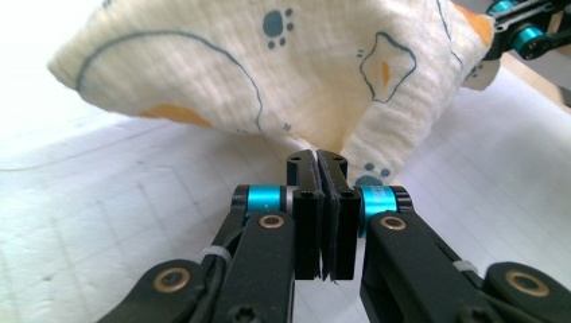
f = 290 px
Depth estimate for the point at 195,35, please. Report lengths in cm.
Somewhere near 9.6 centimeters.
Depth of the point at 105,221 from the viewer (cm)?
Looks like 13.9 centimeters.
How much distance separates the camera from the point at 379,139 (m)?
Somewhere near 0.126 meters.
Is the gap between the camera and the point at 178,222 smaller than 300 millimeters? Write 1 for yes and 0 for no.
1
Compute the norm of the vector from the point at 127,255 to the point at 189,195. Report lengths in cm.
Roughly 4.0 centimeters in a straight line.
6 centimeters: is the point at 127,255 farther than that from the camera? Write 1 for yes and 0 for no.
1
